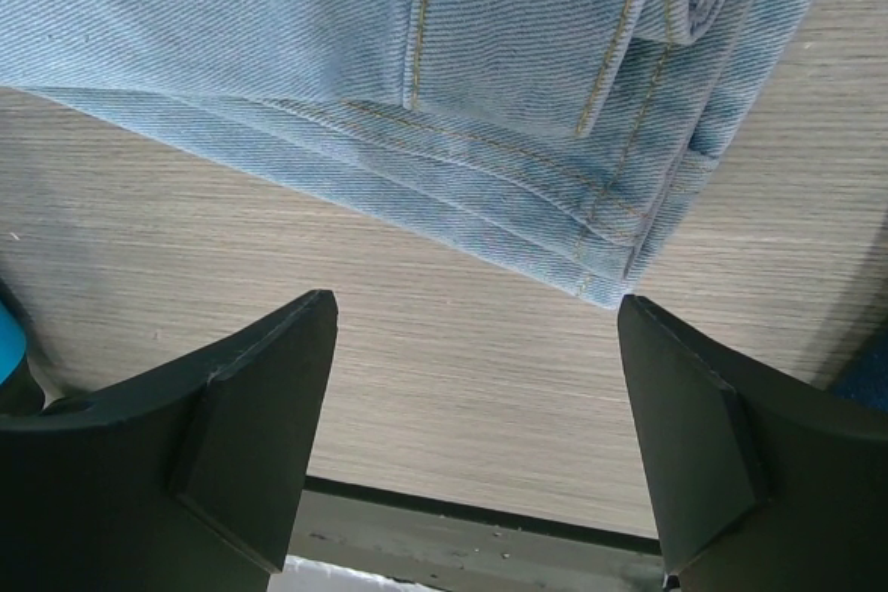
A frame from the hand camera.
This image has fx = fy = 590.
Estimate the left/right move needed to align the gripper with the pale blue fabric located at column 511, row 62. Measure in centimetres.
Right by 0.8 centimetres.
Forward distance along the gripper's pointing direction, fingertips to the pale blue fabric located at column 511, row 62?
A: 1.9 centimetres B: 3.0 centimetres
A
